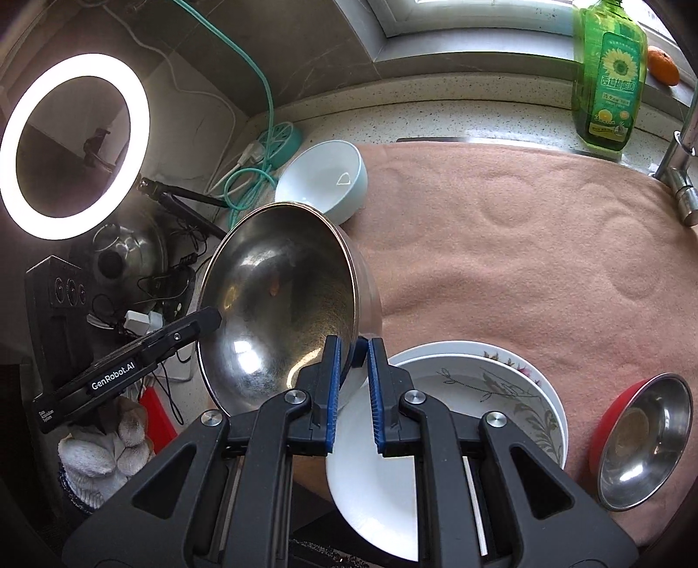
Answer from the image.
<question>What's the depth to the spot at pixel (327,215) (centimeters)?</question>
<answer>25.4 centimeters.</answer>
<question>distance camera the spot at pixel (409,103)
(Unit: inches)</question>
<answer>15.0 inches.</answer>
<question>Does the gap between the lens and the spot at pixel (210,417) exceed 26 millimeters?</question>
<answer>Yes.</answer>
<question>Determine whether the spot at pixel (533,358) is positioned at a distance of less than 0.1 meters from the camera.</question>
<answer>No.</answer>
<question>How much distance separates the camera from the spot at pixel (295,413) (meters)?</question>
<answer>0.072 meters.</answer>
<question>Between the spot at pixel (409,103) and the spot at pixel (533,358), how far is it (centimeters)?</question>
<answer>41.5 centimeters.</answer>
